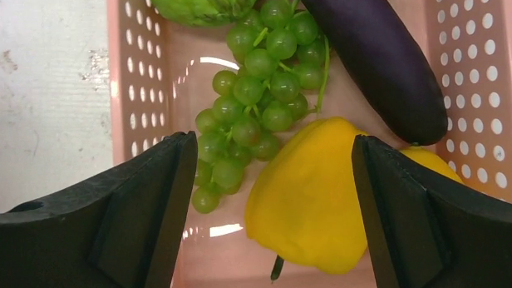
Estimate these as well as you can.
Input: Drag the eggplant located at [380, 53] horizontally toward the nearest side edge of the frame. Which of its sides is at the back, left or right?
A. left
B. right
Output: A. left
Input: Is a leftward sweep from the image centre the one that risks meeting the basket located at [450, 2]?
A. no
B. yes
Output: A. no
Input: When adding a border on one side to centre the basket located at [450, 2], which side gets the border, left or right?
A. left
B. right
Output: B. right
